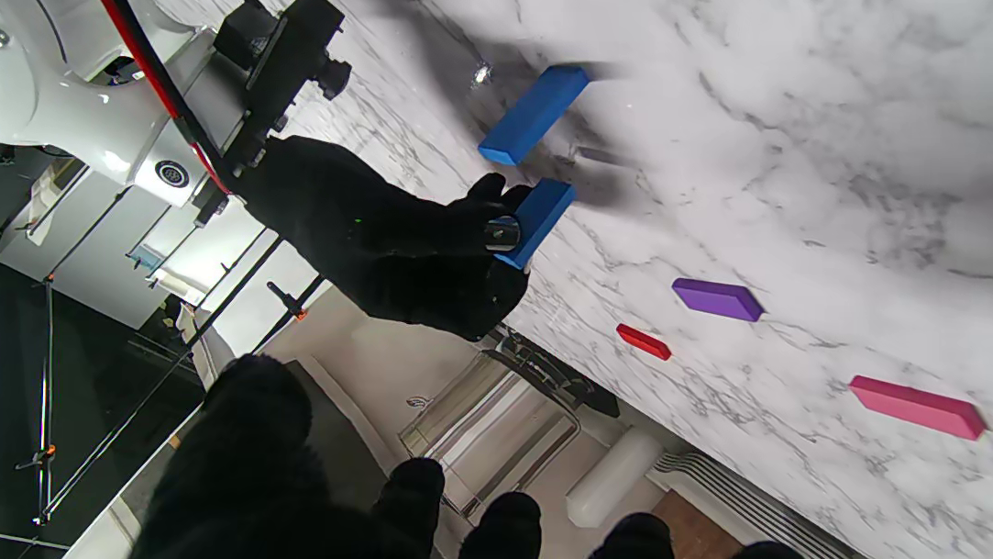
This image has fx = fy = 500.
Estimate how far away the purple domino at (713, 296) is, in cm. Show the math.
Physical size ~ 4.6 cm
Edge pixels: (673, 288), (761, 307)
Size in the image = sqrt((761 - 673)**2 + (307 - 288)**2) = 90 px
Distance = focal length * physical size / size in the image = 500 * 4.6 / 90 = 25.6 cm
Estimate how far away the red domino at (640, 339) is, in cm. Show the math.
Physical size ~ 4.6 cm
Edge pixels: (617, 328), (671, 354)
Size in the image = sqrt((671 - 617)**2 + (354 - 328)**2) = 60 px
Distance = focal length * physical size / size in the image = 500 * 4.6 / 60 = 38.3 cm
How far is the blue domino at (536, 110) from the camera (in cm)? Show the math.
Physical size ~ 4.7 cm
Edge pixels: (492, 160), (577, 66)
Size in the image = sqrt((577 - 492)**2 + (160 - 66)**2) = 127 px
Distance = focal length * physical size / size in the image = 500 * 4.7 / 127 = 18.5 cm
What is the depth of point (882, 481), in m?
0.31
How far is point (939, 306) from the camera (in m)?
0.16
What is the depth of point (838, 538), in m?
0.52
